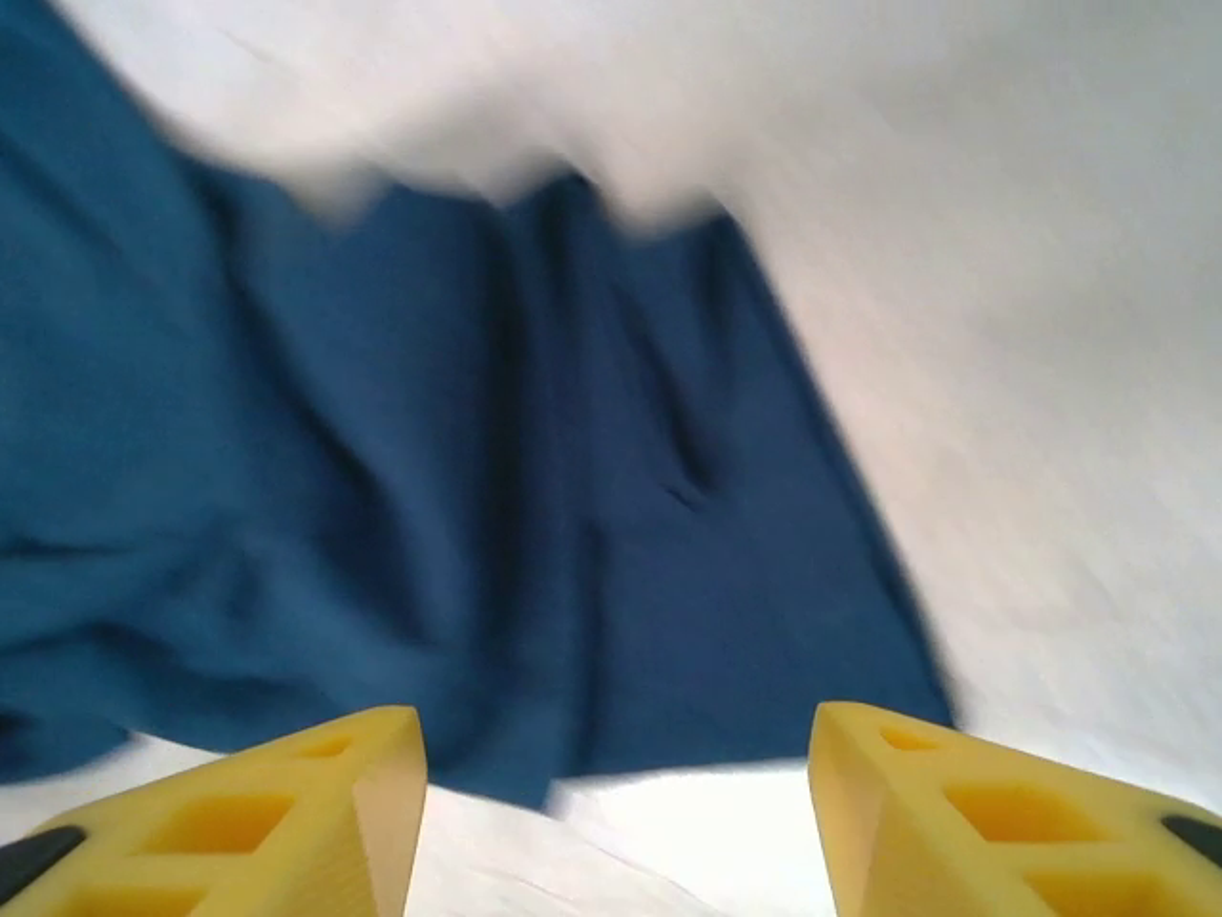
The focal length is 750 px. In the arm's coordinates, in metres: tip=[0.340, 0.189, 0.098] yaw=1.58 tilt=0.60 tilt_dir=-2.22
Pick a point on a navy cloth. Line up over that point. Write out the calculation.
Navy cloth: at (485, 467)
Spot straight below the gripper: (798, 580)
Offset right in the picture ~ -0.079 m
Offset up in the picture ~ 0.024 m
Picture right, in the arm's axes = (cos(yaw), sin(yaw)) = (cos(1.58), sin(1.58)) = (-0.009, 1.000)
Picture up, in the arm's axes = (-sin(yaw), cos(yaw)) = (-1.000, -0.009)
Move = offset right * picture right + offset up * picture up = -0.079 * (-0.009, 1.000) + 0.024 * (-1.000, -0.009) = (-0.023, -0.079) m
New position = tip + move = (0.340, 0.189) + (-0.023, -0.079) = (0.317, 0.110) m
Distance to move = sqrt((-0.023)**2 + (-0.079)**2) = 0.082 m
Lined up before the move (within 0.02 m)? 0.082 >= 0.02, so no
